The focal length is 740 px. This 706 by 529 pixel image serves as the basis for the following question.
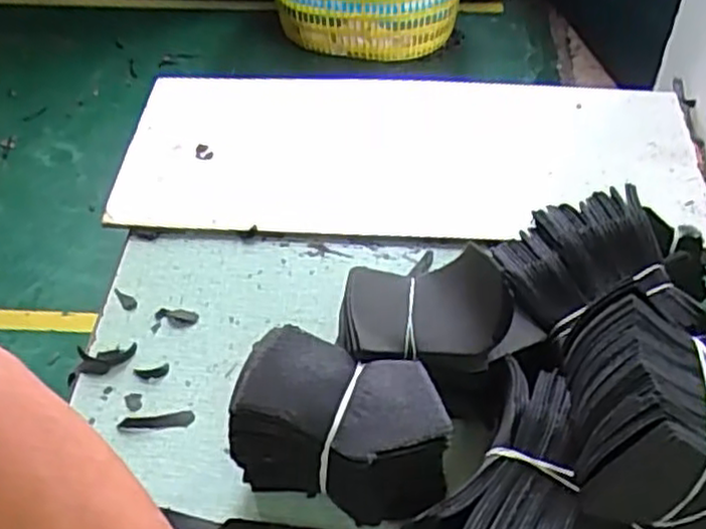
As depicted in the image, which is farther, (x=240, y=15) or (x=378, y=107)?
(x=240, y=15)

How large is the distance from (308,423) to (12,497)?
244mm

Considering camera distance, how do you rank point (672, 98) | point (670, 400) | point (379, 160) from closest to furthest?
point (670, 400), point (672, 98), point (379, 160)

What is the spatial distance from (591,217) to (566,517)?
21.8 centimetres

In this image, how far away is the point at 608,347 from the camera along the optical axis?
41.8 centimetres

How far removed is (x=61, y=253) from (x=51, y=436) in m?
1.483

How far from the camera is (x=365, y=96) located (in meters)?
0.757

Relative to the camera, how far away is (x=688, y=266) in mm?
580

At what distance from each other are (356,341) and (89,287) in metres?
1.232

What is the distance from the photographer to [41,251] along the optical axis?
1.639 meters

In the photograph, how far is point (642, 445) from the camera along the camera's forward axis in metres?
0.361

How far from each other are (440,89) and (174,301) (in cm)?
34.0

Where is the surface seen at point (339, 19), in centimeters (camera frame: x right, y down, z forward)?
(-3.0, -54.0, 160.4)

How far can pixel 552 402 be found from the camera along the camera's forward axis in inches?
18.74

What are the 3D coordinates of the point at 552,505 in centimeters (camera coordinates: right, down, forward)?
(11.6, 14.0, 43.7)

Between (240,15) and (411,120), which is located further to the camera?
(240,15)

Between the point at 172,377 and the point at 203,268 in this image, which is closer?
the point at 172,377

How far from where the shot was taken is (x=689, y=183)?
0.663 meters

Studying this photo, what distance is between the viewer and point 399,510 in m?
0.496

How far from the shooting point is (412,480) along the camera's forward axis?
0.485 meters

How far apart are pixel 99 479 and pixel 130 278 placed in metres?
0.392

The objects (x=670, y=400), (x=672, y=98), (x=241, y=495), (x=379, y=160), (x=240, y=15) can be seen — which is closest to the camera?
(x=670, y=400)

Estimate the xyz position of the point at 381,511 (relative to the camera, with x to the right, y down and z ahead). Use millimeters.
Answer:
(19, 163, 497)
